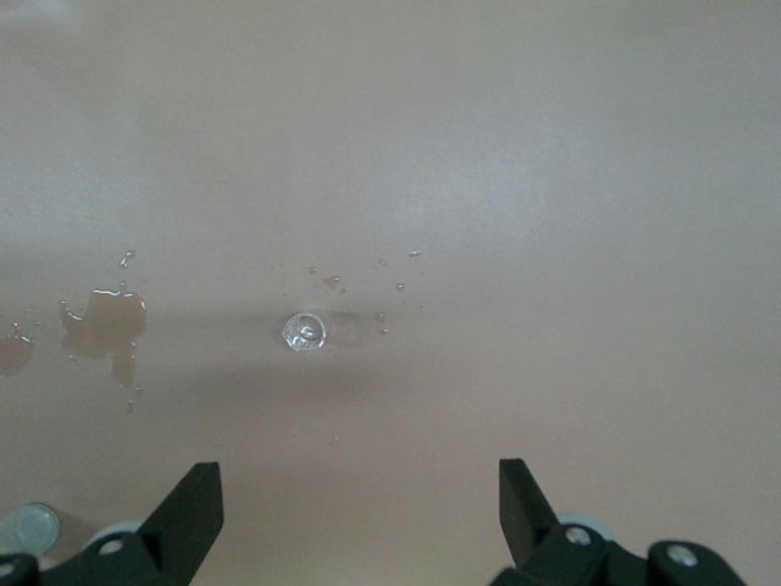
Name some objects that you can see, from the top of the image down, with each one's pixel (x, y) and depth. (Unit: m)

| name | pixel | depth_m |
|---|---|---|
| water puddle | [110, 324] | 0.648 |
| water puddle | [16, 349] | 0.653 |

